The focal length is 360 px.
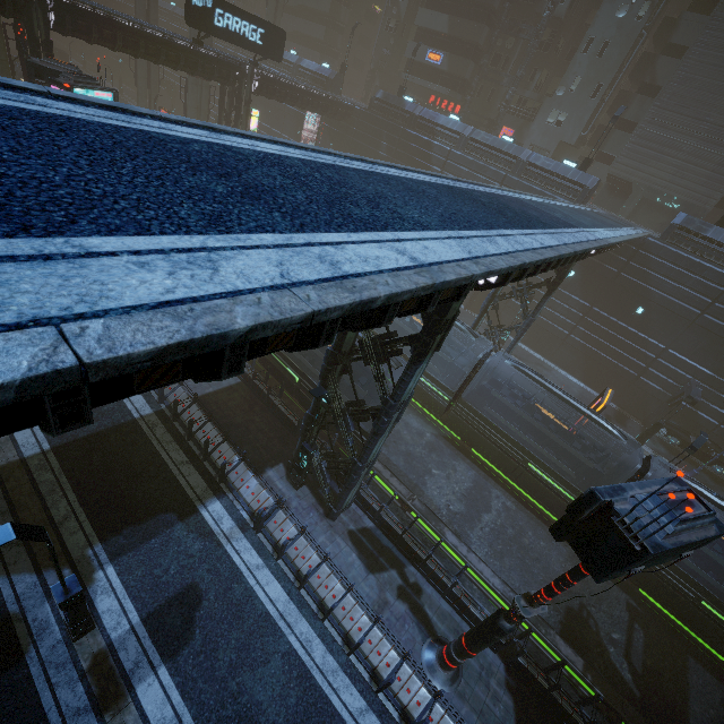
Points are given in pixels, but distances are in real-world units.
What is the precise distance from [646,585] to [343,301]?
2215cm

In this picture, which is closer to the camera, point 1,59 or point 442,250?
point 442,250

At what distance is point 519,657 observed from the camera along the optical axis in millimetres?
11992

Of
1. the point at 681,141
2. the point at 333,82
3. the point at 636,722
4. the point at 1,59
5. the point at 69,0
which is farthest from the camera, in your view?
the point at 333,82

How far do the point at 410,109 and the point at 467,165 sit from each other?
353 inches

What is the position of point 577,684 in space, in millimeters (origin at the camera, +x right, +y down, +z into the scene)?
(8018, 12017, 13469)

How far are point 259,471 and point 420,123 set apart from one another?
3608 centimetres

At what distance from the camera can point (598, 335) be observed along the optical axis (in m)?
30.1

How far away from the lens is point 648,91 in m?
34.7

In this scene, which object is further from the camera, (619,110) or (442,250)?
(619,110)

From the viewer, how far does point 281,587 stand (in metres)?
12.0

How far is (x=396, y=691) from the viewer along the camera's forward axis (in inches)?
415

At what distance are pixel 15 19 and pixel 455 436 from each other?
36.5m

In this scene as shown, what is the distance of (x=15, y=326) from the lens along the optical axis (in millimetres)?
1517

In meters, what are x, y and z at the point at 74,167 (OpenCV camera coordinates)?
(-2.27, -1.53, 2.85)

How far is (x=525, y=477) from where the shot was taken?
18984mm

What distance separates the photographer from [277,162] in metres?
5.32

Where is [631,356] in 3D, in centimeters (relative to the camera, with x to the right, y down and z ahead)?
(2177, -41, 2920)

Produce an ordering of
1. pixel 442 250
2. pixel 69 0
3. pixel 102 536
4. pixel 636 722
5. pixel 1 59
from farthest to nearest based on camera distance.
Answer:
pixel 1 59, pixel 69 0, pixel 636 722, pixel 102 536, pixel 442 250

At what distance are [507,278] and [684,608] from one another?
17899 millimetres

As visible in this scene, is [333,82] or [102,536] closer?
[102,536]

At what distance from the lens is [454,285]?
387cm

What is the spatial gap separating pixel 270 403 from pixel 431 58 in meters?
45.7
